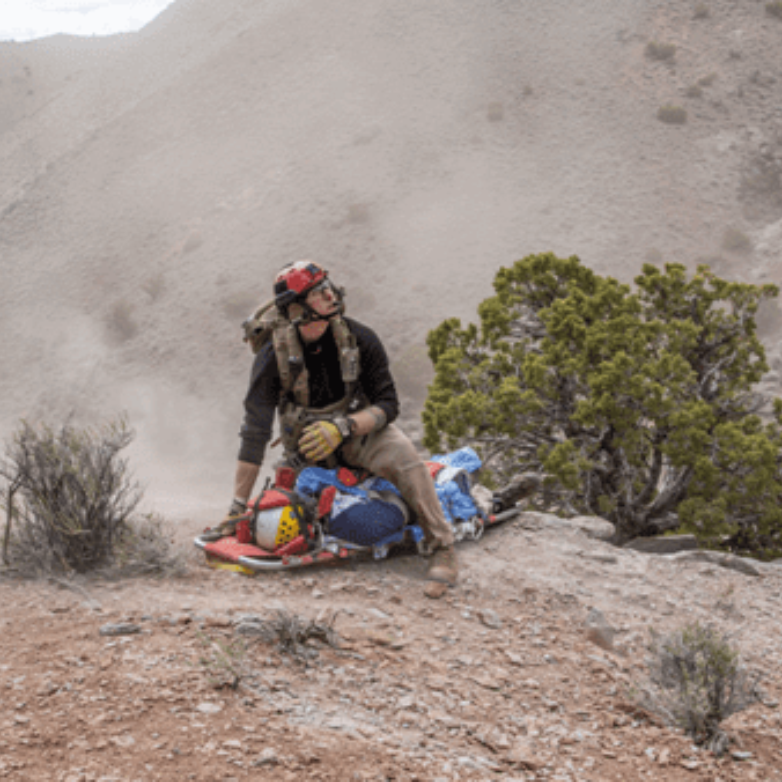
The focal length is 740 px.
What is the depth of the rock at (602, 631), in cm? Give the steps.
Edges: (590, 608), (613, 649)
Actual span ≈ 26.1 cm
Apparent span = √((613 − 590)² + (649 − 608)²) = 47 px
Distance = focal length × actual span / apparent span = 740 × 26.1 / 47 = 410.9 cm
